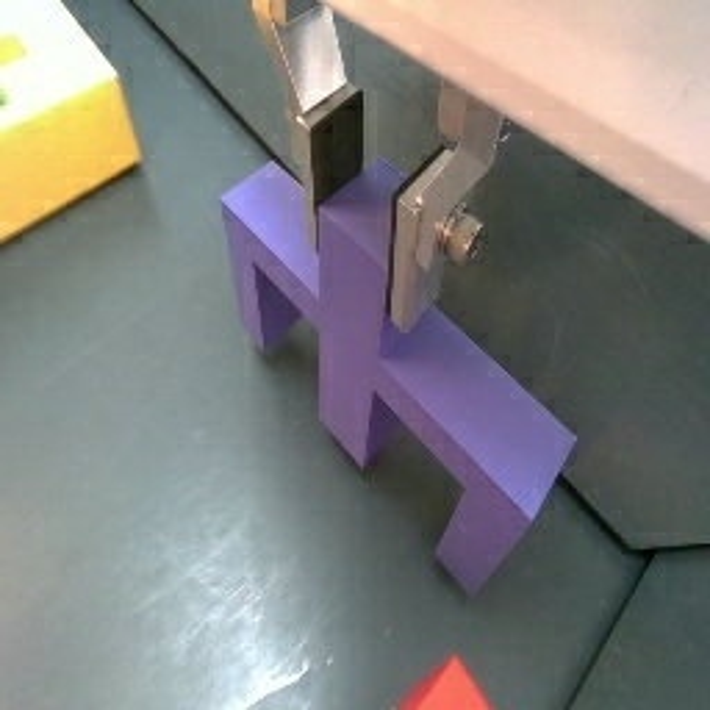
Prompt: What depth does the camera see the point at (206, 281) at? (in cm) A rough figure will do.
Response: Around 28 cm.

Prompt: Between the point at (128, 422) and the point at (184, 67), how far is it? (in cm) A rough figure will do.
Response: Somewhere around 26 cm.

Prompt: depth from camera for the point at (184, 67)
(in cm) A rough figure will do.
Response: It's 38 cm away.

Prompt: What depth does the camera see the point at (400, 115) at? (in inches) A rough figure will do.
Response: It's about 10 in away.

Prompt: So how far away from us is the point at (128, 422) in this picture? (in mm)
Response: Depth: 230 mm.

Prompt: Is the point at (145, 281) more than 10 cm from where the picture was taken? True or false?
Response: True

